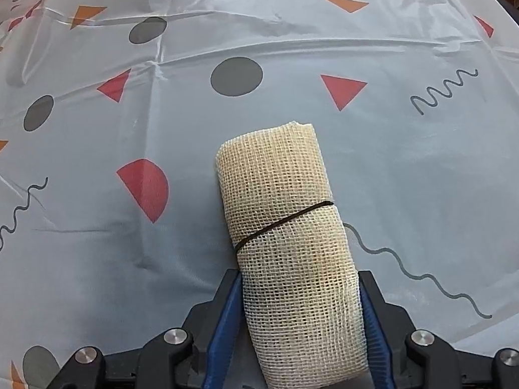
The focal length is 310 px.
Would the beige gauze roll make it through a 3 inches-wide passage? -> yes
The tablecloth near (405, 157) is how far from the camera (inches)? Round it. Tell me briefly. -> 6 inches.
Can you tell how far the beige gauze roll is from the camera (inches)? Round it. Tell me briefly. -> Somewhere near 4 inches.
